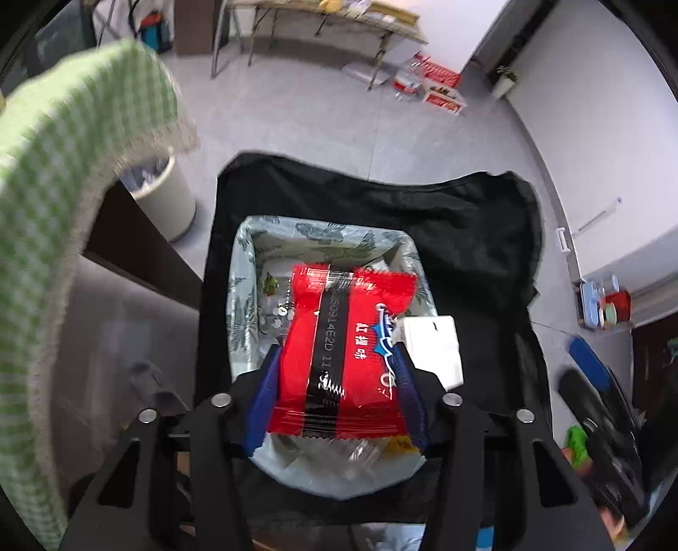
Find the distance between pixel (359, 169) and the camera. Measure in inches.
about 41.4 in
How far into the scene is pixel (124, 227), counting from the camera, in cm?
about 22.1 cm
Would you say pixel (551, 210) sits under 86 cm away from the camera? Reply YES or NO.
NO
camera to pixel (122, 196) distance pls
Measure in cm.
about 19.9 cm
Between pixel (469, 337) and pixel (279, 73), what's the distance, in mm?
about 1705 mm
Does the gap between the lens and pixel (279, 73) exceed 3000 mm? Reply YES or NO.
NO
